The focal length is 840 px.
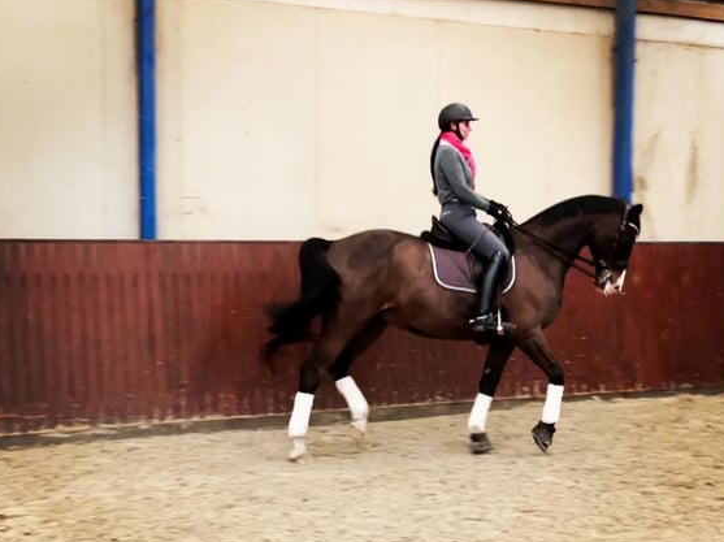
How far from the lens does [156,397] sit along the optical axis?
6.37m

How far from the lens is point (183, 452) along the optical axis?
5.79 metres

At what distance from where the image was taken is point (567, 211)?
6.05m

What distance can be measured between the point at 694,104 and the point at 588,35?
154 cm

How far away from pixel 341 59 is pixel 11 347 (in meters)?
3.85

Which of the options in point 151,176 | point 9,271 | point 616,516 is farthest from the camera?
point 151,176

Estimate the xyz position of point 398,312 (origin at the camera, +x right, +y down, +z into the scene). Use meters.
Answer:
(0.25, 0.29, 5.78)

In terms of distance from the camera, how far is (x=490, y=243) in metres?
5.67

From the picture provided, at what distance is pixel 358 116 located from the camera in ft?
25.9

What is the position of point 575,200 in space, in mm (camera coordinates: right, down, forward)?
(1526, -501, 6064)

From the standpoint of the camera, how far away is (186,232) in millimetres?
7241

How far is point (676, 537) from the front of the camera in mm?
4006

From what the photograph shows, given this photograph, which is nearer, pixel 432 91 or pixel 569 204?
pixel 569 204

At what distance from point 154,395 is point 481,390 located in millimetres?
2458

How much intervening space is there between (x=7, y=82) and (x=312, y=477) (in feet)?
13.1

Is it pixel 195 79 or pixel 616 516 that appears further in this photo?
pixel 195 79

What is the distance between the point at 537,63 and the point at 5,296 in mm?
5582

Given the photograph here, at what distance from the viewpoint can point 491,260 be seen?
564 cm

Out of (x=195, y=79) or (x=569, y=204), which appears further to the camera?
(x=195, y=79)

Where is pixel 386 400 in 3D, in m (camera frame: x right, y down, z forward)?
(0.21, 1.10, 7.13)

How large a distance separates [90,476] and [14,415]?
3.69ft

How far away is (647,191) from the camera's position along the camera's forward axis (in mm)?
9205

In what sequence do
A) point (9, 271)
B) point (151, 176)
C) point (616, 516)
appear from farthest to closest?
point (151, 176)
point (9, 271)
point (616, 516)
